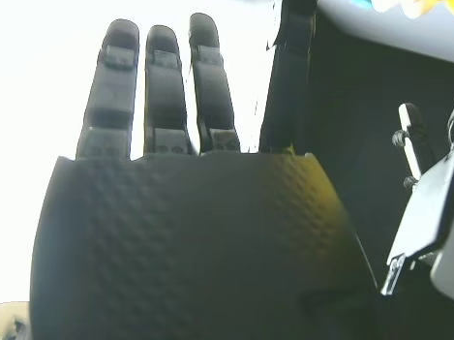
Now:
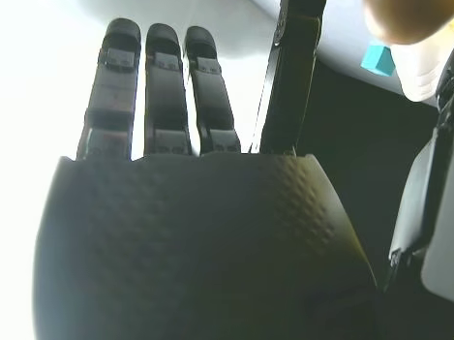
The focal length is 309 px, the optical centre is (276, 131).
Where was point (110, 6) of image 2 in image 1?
out of view
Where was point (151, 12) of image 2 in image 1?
out of view
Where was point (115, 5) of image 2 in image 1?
out of view
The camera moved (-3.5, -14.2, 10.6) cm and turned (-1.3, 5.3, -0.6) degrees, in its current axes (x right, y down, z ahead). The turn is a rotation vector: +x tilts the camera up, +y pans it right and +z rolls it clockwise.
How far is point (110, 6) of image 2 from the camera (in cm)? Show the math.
Same point in image 1: out of view, so can't triangulate
Depth by eye ≈ 32.4 cm
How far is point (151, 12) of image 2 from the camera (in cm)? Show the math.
Same point in image 1: out of view, so can't triangulate
Depth by eye ≈ 35.7 cm
